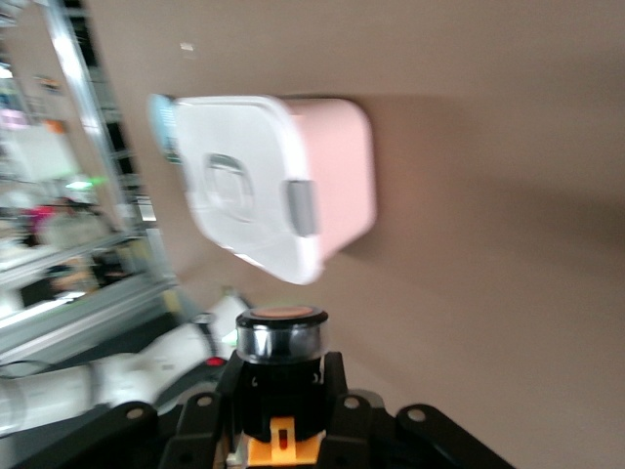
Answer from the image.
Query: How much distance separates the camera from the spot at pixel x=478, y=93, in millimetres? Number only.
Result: 378
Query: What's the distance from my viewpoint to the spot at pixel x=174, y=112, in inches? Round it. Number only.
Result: 23
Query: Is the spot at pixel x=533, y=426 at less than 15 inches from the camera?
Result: no
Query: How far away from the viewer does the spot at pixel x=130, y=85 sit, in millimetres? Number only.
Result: 1163
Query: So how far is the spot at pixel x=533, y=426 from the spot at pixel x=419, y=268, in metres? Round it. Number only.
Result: 0.24
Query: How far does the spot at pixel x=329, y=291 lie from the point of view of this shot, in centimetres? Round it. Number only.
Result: 72
